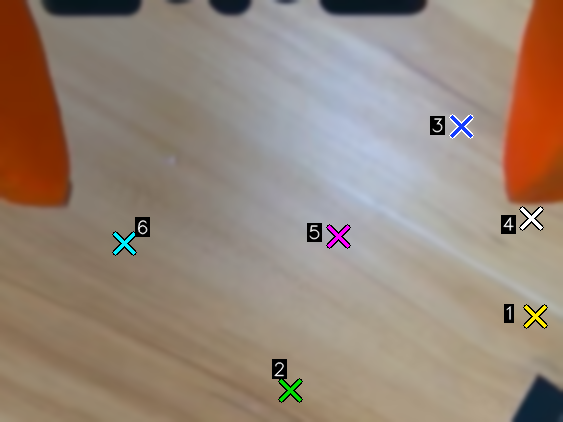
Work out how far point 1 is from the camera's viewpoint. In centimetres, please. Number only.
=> 33.3
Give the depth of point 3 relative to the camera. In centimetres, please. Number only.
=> 33.0
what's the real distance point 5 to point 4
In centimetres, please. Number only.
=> 8.7
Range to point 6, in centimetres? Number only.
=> 31.9
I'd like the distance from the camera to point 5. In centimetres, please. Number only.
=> 32.6
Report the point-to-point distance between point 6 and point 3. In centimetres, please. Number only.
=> 15.4
